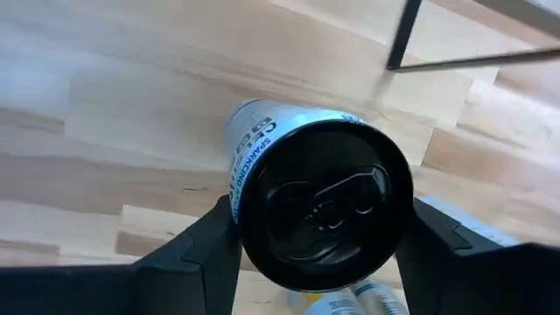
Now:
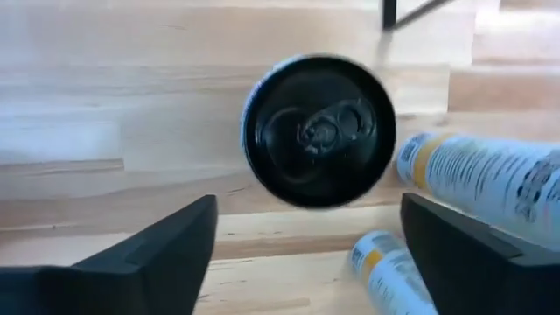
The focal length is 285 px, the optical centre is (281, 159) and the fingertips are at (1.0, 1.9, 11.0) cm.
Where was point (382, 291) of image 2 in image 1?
out of view
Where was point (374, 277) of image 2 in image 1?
[309, 313]
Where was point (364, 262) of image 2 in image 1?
[302, 295]
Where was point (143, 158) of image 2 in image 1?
[89, 128]
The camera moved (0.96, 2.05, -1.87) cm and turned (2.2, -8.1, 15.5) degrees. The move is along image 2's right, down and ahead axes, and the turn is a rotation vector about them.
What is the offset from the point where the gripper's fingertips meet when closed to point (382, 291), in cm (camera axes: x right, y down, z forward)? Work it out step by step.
Same point in image 1: out of view, so can't triangulate
Depth by eye: about 21.3 cm
Right of the camera = (x - centre x) * depth / focal length = (382 - 281) * 21.3 / 285 = 7.5 cm
Down from the camera = (y - centre y) * depth / focal length = (291 - 159) * 21.3 / 285 = 9.9 cm
From the fingertips = (right, down, depth) - fingertips = (7.5, 9.9, 21.3) - (1.0, 1.9, 11.0) = (6.5, 8.0, 10.3) cm
Would the fingertips close on that exact spot? no
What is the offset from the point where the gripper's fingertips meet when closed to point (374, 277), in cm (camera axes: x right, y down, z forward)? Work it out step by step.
Same point in image 1: (309, 313)
Lens distortion: small
With the camera's turn undone = (309, 313) rotated by (-2.2, 8.1, -15.5) degrees = (396, 314)
Shift in y = 314 - 277 = 37 px
Pixels from centre = 314 - 159 = 155 px
Depth = (focal length * move down - pixels from centre * move ahead) / shift = (285 * 2.05 - 155 * (-1.87)) / 37 = (584.25 - (-289.85)) / 37 = 874.1 / 37 = 23.6 cm
Right of the camera = (x - centre x) * depth / focal length = (374 - 281) * 23.6 / 285 = 7.7 cm
Down from the camera = (y - centre y) * depth / focal length = (277 - 159) * 23.6 / 285 = 9.8 cm
From the fingertips = (right, down, depth) - fingertips = (7.7, 9.8, 23.6) - (1.0, 1.9, 11.0) = (6.7, 7.9, 12.6) cm
Would the fingertips close on that exact spot? no
